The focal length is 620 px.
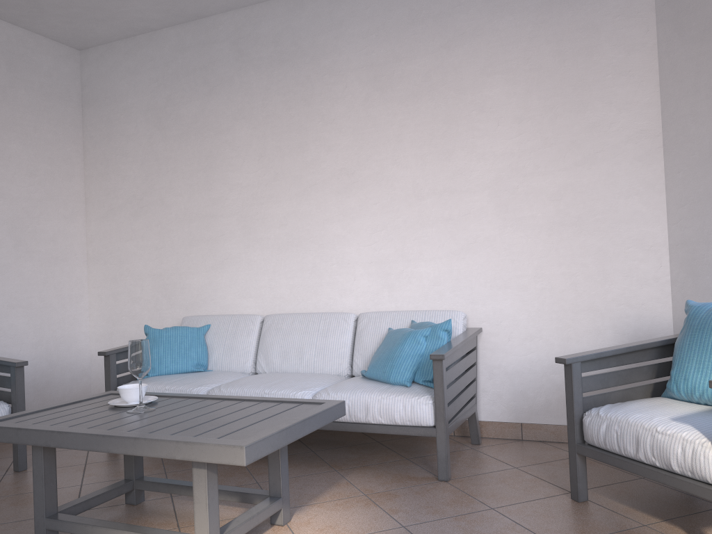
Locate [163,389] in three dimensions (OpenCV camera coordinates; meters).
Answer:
(-1.12, 0.71, 3.57)

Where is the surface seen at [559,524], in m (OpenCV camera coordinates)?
(0.77, 0.97, 2.33)

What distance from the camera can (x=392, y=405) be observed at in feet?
9.77

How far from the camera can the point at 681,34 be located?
3112 mm

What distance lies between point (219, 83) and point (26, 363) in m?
2.26

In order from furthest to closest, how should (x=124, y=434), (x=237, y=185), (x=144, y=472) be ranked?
(x=237, y=185)
(x=144, y=472)
(x=124, y=434)

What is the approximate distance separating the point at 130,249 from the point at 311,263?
157 centimetres

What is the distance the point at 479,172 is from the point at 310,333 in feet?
4.61

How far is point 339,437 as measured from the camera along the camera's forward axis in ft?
12.4

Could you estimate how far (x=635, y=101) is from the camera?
3292 millimetres

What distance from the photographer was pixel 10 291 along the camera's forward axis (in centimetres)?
430

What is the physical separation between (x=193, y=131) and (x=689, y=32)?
3.18 meters

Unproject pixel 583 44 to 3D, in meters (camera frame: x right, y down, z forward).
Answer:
(1.25, -1.23, 3.40)

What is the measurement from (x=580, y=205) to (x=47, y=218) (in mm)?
3742

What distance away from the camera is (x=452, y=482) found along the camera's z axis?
2.85 meters

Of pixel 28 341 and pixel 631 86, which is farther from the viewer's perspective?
pixel 28 341

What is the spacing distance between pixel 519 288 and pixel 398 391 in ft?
3.30

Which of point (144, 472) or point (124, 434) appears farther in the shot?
point (144, 472)

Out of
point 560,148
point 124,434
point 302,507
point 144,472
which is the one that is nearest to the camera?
point 124,434

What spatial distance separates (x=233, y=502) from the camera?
2726 mm

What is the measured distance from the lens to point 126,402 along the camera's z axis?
264cm

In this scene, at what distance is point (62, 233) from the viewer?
472 cm
